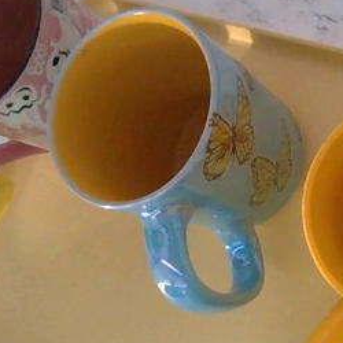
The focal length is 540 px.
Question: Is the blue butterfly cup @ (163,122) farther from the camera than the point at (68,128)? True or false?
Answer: True

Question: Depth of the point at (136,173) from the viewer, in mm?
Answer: About 286 mm

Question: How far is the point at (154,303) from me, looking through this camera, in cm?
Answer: About 32.8 cm

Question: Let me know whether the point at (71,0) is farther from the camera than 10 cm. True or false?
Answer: True

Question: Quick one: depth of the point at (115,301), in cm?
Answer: About 34.2 cm

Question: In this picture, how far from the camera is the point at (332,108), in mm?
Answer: About 293 mm

